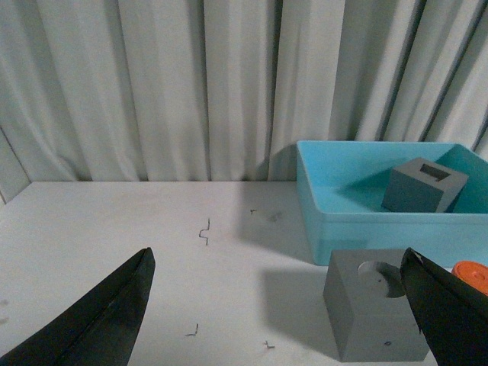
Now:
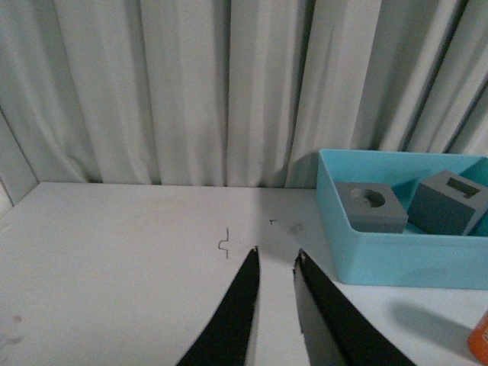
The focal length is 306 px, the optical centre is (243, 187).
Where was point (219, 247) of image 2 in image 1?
[200, 235]
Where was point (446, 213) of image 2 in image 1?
[418, 197]
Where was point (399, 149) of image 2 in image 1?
[376, 138]
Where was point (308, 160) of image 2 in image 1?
[288, 152]
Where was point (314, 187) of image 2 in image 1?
[295, 179]
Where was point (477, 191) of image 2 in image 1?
[447, 174]
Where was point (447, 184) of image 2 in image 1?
[420, 169]
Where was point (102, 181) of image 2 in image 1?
[91, 179]
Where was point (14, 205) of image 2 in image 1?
[6, 203]
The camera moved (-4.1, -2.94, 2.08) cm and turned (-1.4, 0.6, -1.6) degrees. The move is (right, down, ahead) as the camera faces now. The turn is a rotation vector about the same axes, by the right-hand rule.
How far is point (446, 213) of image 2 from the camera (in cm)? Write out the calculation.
Same point in image 1: (418, 197)
Lens distortion: small
Corrected for the turn = (418, 197) rotated by (1.4, -0.6, 1.6) degrees = (413, 194)
Disparity in x = 413 - 446 = -33 px
Pixels from centre = 413 - 243 = 170 px
Depth = (focal length * move right - pixels from centre * move ahead) / disparity = (306 * (-4.1) - 170 * 2.08) / (-33) = (-1254.6 - 353.6) / (-33) = -1608.2 / (-33) = 48.7 cm
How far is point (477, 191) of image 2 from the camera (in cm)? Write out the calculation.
Same point in image 1: (447, 174)
Lens distortion: small
Corrected for the turn = (447, 174) rotated by (1.4, -0.6, 1.6) degrees = (443, 172)
Disparity in x = 443 - 477 = -34 px
Pixels from centre = 443 - 243 = 200 px
Depth = (focal length * move right - pixels from centre * move ahead) / disparity = (306 * (-4.1) - 200 * 2.08) / (-34) = (-1254.6 - 416) / (-34) = -1670.6 / (-34) = 49.1 cm
